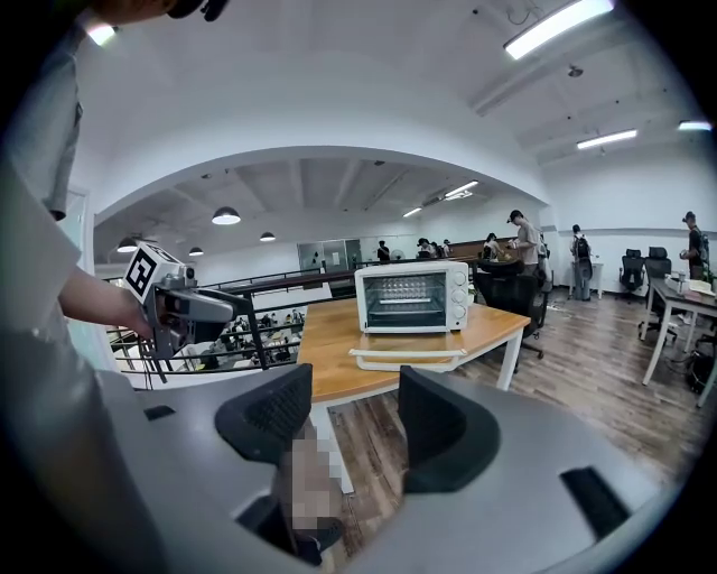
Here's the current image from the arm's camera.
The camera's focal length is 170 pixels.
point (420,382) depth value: 0.071m
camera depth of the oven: 0.865m
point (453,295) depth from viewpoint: 0.577m
